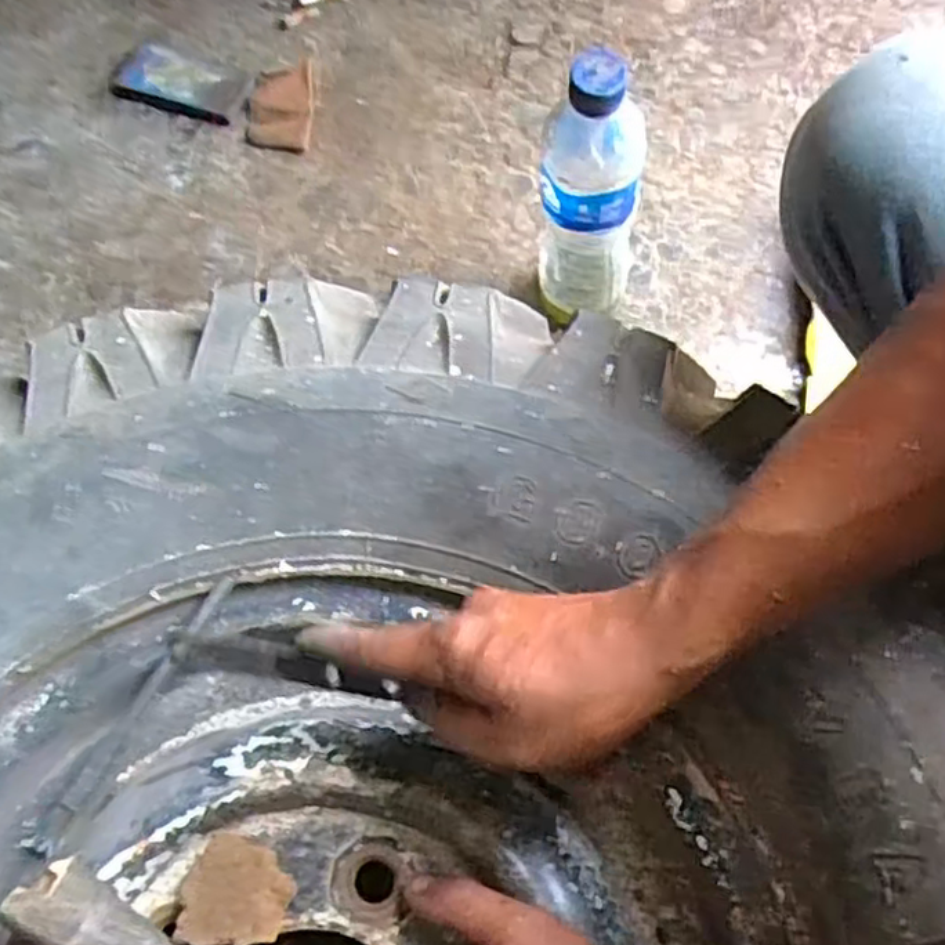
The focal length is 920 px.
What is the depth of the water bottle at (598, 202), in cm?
62.5
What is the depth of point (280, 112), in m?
0.791
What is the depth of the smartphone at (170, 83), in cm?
80.6
